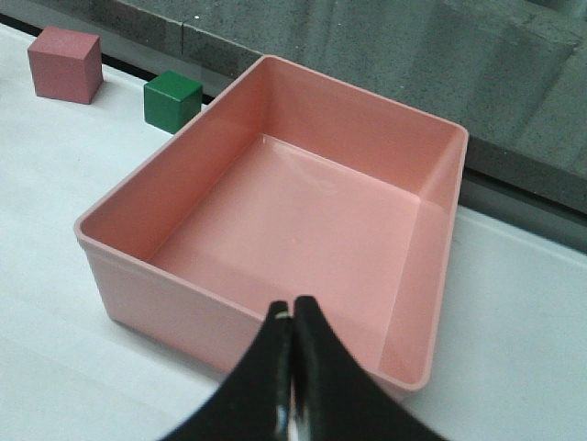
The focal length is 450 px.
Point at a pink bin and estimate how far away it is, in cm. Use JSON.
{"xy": [313, 186], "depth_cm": 52.0}
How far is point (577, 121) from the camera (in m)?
0.583
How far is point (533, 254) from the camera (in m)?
0.524
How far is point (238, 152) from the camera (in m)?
0.518
